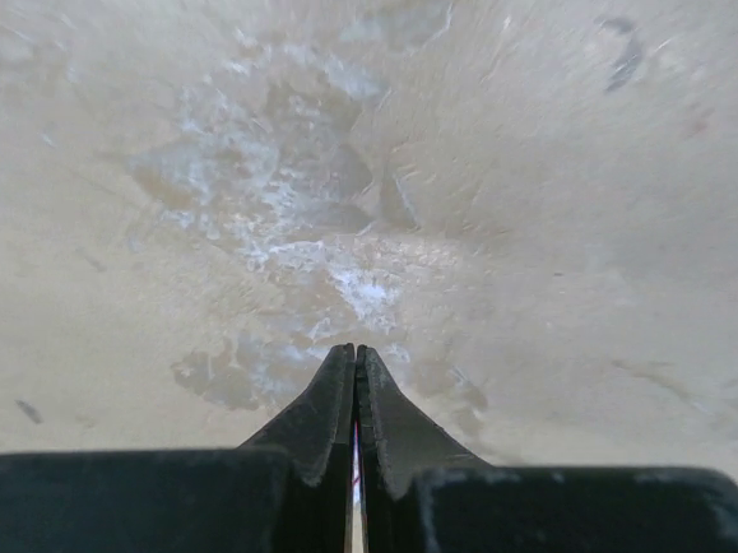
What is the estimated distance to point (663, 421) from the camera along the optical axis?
0.209 m

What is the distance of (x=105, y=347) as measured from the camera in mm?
223

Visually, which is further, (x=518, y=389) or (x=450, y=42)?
(x=518, y=389)

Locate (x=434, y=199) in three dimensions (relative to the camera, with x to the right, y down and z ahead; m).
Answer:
(0.021, -0.025, 0.182)

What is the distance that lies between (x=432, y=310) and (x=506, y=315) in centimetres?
2.6

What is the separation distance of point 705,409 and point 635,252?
72 millimetres

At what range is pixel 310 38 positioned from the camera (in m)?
0.165

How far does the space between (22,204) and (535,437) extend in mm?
214

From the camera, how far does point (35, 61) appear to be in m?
0.177

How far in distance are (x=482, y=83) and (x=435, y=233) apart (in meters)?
0.049

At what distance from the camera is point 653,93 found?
0.161 meters

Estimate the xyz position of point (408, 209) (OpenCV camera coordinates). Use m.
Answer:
(0.013, -0.022, 0.184)

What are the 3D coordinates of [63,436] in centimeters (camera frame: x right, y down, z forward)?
(-14.1, 7.4, 24.9)

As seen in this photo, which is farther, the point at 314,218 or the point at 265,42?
the point at 314,218

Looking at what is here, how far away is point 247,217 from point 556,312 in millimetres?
113

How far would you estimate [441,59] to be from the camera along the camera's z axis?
164mm

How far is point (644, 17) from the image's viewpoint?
0.154m

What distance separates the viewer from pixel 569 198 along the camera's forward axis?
17.7 cm

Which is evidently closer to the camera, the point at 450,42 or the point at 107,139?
the point at 450,42

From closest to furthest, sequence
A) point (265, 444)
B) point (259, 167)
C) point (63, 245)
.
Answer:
1. point (265, 444)
2. point (259, 167)
3. point (63, 245)

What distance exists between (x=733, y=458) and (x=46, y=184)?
0.277 m

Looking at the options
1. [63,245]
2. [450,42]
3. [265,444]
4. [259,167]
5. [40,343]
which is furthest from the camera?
[40,343]

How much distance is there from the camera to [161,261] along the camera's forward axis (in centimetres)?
20.3
